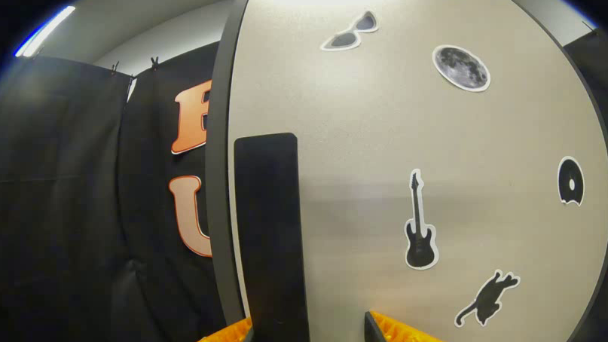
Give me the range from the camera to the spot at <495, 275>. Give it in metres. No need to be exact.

0.11 m.

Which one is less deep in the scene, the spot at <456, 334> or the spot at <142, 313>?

The spot at <456, 334>, it seems.

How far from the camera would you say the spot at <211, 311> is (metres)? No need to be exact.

0.72 m, roughly.

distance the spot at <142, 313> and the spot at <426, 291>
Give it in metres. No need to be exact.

About 1.01 m, straight-line.

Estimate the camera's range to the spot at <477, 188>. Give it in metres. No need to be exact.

Depth: 0.13 m.

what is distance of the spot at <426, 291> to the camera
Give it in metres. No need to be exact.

Estimated at 0.12 m.

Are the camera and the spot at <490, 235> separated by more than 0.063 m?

Yes

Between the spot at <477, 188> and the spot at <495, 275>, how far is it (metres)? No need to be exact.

Estimated: 0.07 m.

